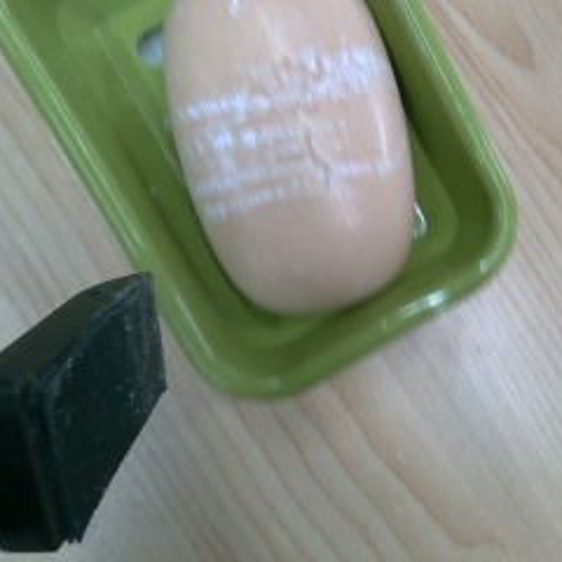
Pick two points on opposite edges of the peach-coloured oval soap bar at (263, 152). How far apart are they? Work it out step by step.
True size ≈ 5.4 cm
Edge pixels: (183, 166), (403, 130)
Size in the image = sqrt((403 - 183)^2 + (166 - 130)^2) = 223 px
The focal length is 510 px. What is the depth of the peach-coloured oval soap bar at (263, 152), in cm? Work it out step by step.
Depth = focal length * true size / size in the image = 510 * 5.4 / 223 = 12.3 cm
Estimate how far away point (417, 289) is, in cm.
13.3
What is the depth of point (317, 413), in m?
0.163
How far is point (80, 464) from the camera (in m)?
0.067
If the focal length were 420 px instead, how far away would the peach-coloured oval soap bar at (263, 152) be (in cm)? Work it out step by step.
Depth = focal length * true size / size in the image = 420 * 5.4 / 223 = 10.2 cm
